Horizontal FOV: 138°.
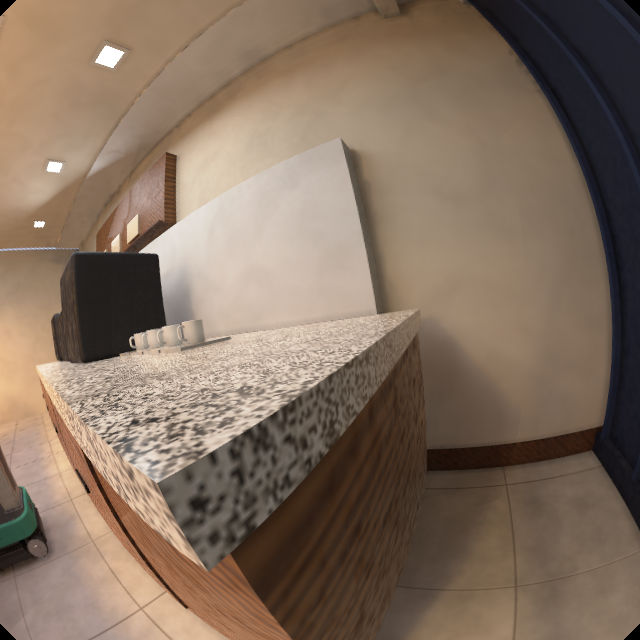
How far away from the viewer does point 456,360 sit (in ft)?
3.793

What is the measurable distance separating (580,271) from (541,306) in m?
0.289

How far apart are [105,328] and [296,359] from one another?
4.515 ft

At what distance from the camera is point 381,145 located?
46.48 inches

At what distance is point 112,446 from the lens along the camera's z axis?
0.126 metres

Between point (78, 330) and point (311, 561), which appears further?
point (78, 330)

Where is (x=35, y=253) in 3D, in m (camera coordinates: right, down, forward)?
(-5.667, -1.325, 2.976)

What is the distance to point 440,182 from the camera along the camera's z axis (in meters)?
1.083

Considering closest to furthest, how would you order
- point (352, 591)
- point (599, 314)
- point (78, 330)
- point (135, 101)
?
point (352, 591), point (599, 314), point (78, 330), point (135, 101)

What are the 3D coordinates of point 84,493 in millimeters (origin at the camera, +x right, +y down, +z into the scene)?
(-1681, 1238, 1064)

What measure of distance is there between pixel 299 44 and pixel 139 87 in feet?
4.676

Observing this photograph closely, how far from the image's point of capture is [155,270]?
4.819ft

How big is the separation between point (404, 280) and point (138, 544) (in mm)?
1416

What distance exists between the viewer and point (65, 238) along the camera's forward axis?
3185 mm

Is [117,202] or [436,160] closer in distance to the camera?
[436,160]

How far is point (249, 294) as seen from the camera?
1.508 meters

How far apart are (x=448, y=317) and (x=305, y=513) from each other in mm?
1144

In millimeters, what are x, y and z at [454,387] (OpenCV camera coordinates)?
(664, 333, 1170)

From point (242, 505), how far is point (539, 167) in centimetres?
157.0

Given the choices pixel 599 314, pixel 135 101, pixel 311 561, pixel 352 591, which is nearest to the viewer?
pixel 311 561

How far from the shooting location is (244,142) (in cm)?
158.0

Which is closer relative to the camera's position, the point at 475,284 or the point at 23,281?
the point at 475,284

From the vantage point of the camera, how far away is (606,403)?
75.6 centimetres
